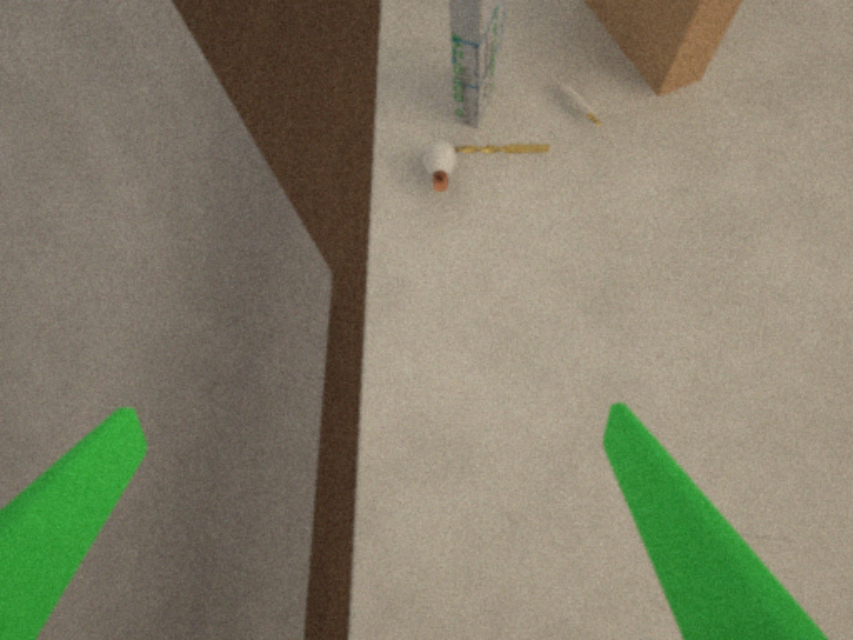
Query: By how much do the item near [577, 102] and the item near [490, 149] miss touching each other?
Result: 1.5 inches
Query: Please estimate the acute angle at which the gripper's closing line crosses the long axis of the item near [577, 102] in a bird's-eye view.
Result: 58°
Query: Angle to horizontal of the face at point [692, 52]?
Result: 90°
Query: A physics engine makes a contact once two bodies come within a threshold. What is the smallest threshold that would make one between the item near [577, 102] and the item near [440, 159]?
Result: 4.2 inches
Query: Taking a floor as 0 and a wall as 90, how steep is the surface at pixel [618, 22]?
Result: 90°
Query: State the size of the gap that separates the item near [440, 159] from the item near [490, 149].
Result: 0.3 inches
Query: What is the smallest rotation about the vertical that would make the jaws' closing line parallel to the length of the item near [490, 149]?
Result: 4°
